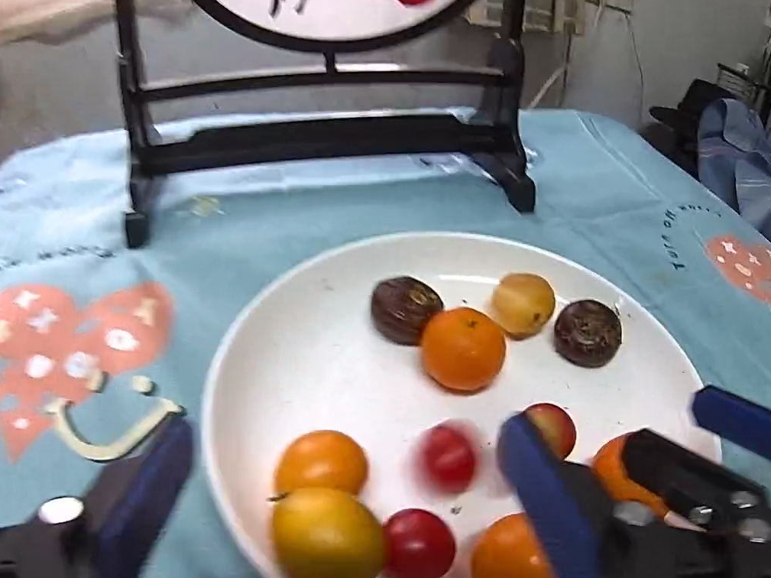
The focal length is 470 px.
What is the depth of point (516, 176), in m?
0.41
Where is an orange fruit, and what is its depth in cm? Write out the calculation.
Position in the image: (462, 345)
Edge pixels: (422, 336), (503, 363)
Size in pixels = √((503 - 422)² + (363 - 336)²) = 85 px
Actual size ≈ 4.4 cm
Distance = focal length × actual size / size in pixels = 470 × 4.4 / 85 = 24.3 cm
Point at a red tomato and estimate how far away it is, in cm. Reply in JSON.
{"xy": [420, 546], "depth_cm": 15.0}
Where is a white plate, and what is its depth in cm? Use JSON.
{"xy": [301, 362], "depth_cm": 24.9}
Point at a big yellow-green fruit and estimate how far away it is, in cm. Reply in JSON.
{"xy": [327, 539], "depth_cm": 13.4}
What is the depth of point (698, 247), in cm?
34.7
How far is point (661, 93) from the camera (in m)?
1.05
